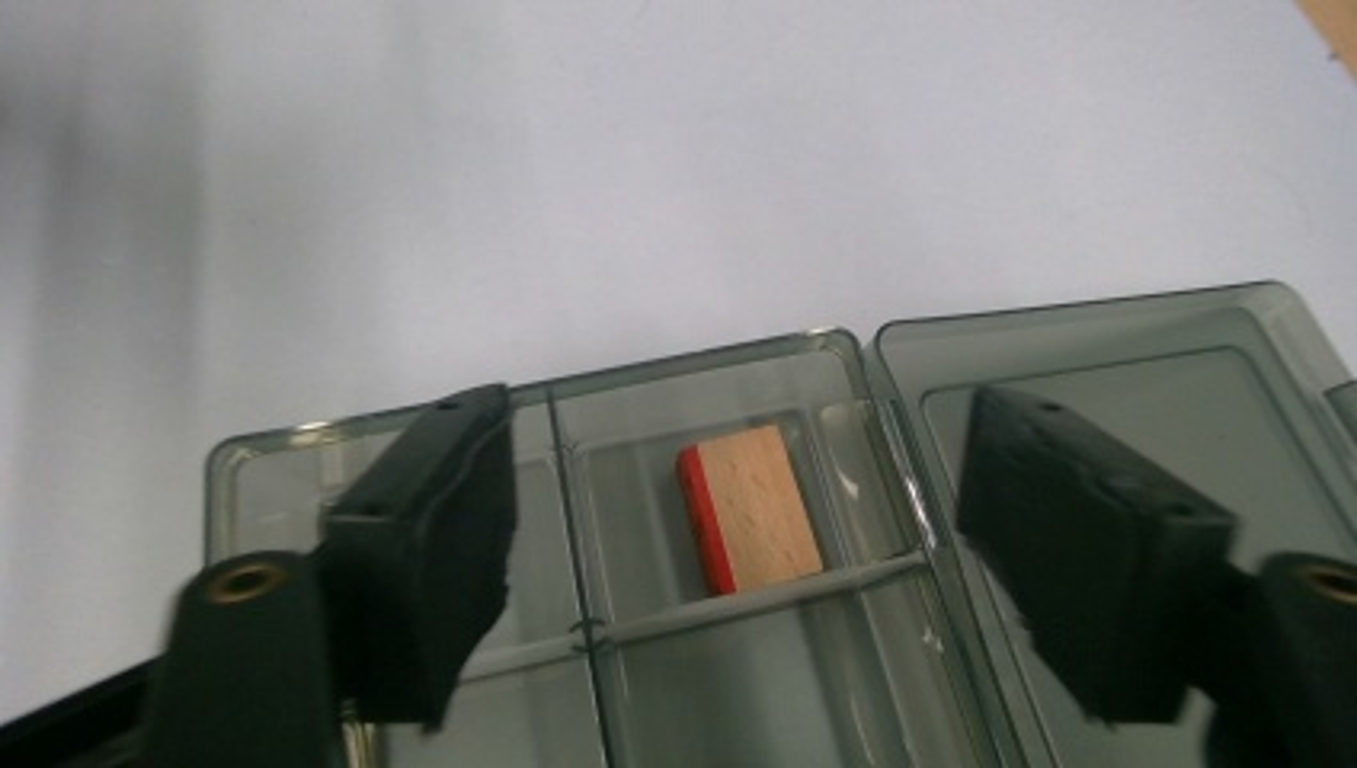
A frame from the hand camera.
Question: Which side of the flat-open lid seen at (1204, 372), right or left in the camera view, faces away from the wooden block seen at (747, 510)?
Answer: right

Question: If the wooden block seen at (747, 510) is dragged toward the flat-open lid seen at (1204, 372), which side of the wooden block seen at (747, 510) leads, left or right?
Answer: right

